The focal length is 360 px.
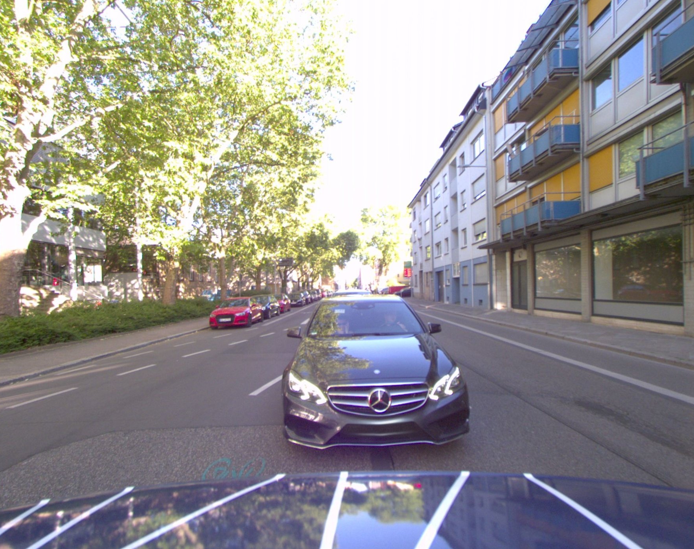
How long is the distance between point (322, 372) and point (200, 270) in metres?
52.3

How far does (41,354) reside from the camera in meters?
9.87

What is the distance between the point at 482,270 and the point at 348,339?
66.1 feet

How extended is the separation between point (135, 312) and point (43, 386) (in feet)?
28.6

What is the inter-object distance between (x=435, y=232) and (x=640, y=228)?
25203 mm

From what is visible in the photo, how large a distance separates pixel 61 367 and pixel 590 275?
54.0 ft

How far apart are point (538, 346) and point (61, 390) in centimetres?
1128

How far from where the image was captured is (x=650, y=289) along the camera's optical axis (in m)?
16.8

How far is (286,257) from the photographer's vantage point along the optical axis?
180 ft

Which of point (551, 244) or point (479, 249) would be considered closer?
point (551, 244)

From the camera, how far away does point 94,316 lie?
42.3 feet

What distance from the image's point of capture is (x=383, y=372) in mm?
3434

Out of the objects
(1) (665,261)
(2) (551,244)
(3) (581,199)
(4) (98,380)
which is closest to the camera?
(4) (98,380)

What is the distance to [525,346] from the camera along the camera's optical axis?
33.2ft

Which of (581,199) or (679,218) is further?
(581,199)

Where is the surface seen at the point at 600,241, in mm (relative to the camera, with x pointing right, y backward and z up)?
(8784, -12510, 1099)

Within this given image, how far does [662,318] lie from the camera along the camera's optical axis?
32.9 feet

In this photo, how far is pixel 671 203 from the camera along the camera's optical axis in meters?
9.29

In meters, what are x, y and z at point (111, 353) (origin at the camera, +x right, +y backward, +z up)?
(-6.91, -10.36, -2.33)

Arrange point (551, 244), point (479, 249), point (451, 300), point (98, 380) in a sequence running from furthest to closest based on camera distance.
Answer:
point (451, 300)
point (479, 249)
point (551, 244)
point (98, 380)

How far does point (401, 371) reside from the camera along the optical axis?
137 inches

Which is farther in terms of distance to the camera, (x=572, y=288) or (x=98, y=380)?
(x=572, y=288)

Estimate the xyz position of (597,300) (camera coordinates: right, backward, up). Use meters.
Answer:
(8.98, -12.82, -0.95)
